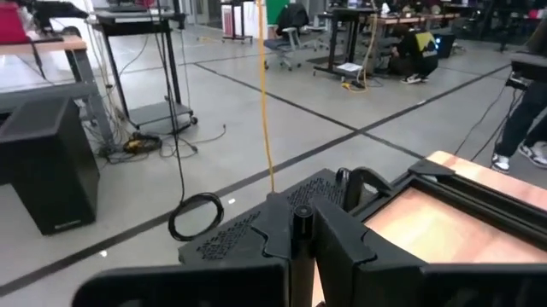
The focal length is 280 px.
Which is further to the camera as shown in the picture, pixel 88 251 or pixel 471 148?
pixel 471 148

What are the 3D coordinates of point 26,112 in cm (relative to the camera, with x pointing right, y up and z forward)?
(-132.6, 23.1, 145.4)

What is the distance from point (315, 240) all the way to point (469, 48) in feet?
22.761

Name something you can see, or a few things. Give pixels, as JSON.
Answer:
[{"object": "thin black pen", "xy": [302, 225]}]

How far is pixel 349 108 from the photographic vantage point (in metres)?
3.208

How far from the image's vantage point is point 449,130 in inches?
107.18

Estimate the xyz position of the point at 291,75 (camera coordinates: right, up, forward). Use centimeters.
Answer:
(25.5, 127.9, 437.0)

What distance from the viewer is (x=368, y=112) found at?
3.112 metres

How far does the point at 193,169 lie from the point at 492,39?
19.860 ft

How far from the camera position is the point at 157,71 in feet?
14.174

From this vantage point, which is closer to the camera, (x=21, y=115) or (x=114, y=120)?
(x=21, y=115)

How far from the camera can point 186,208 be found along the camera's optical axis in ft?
5.375

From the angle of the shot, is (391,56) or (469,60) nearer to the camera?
(391,56)

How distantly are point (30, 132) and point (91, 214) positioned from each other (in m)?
0.524

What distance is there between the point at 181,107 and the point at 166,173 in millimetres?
904

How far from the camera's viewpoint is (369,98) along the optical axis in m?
3.513

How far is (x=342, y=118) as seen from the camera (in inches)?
116.46

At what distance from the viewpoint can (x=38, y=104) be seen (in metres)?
1.558
